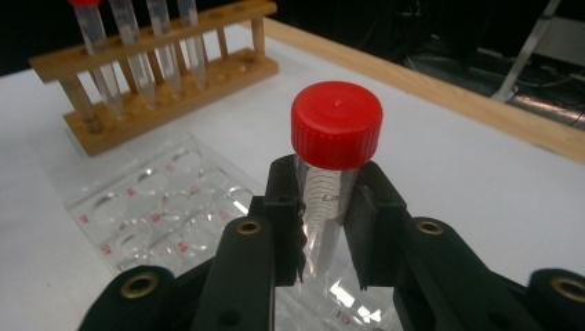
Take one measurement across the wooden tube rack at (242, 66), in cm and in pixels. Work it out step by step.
Actual size ≈ 8.8 cm
Opposite edges: (151, 28), (175, 117)
Size in the image = √((175 - 151)² + (117 - 28)²) = 92 px
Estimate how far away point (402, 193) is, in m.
0.25
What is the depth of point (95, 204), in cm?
15.3
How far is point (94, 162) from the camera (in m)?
0.28
